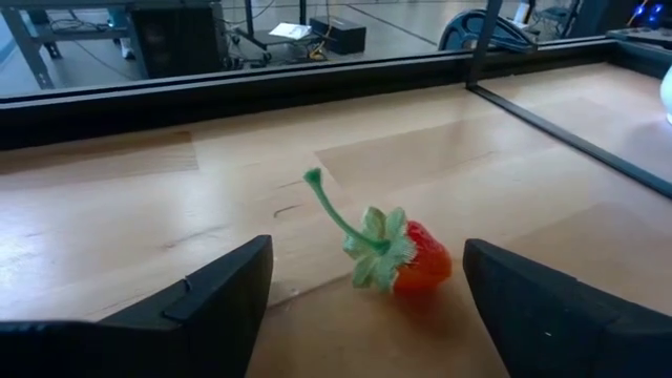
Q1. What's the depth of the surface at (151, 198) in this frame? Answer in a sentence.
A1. In camera coordinates, the surface at (151, 198) has a depth of 17.6 centimeters.

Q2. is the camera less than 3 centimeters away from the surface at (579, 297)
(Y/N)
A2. N.

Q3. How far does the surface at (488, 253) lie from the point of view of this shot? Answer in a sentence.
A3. In this image, the depth of the surface at (488, 253) is roughly 9.3 centimeters.

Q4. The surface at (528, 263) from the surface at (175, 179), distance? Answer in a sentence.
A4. A string stretched from the surface at (528, 263) to the surface at (175, 179) would measure 17.6 centimeters.

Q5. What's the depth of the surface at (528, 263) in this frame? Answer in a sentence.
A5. The surface at (528, 263) is at a depth of 8.5 centimeters.

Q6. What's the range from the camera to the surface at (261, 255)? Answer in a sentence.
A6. The distance from the camera to the surface at (261, 255) is 9.5 centimeters.

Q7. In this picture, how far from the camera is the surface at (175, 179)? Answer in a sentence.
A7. The camera sees the surface at (175, 179) at a depth of 19.0 centimeters.

